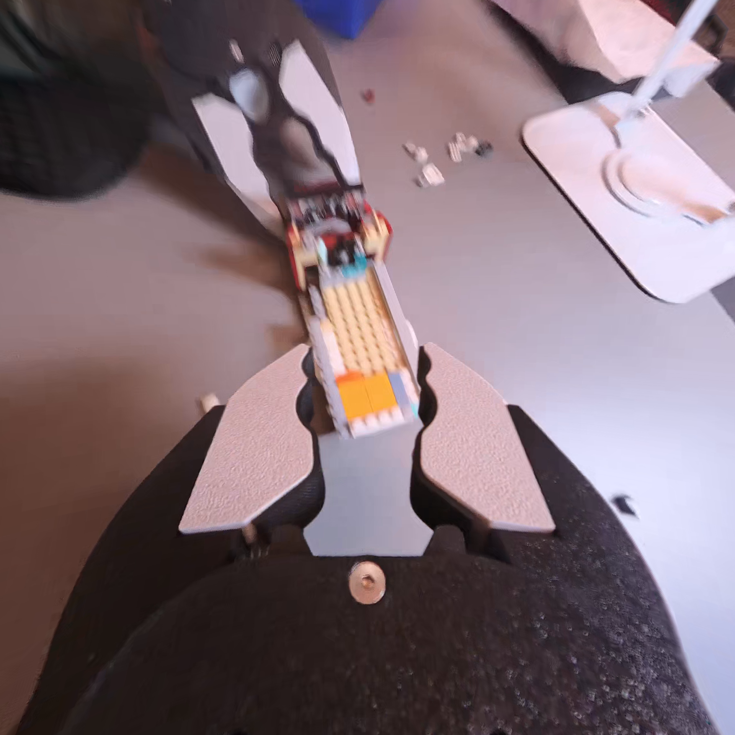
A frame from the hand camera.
Check whether the distance from the camera to the surface at x=649, y=33 exceeds 30 in.
A: No
B: Yes

A

Work out how far the surface at x=728, y=7 is from the camera's viewpoint.
A: 44.9 in
B: 75.8 in

B

How far is the surface at x=510, y=332 from the surface at x=119, y=84?
A: 14.8 in
B: 10.2 in

A

Depth estimate for the surface at x=444, y=155, please.
A: 4.2 in
B: 11.5 in
C: 7.0 in
D: 19.0 in

B

How far is the surface at x=728, y=7 from the surface at x=721, y=394?
A: 211.0 in
B: 135.8 in

B

Please report the distance between the lens and the surface at x=721, y=394.
A: 9.6 in
B: 20.3 in

A

Is the surface at x=225, y=196 less than 4.7 in away from where the picture was taken?
A: No
B: Yes

A

Give the depth of the surface at x=510, y=332 relative to the camera.
A: 9.5 in
B: 4.8 in
C: 19.0 in

A

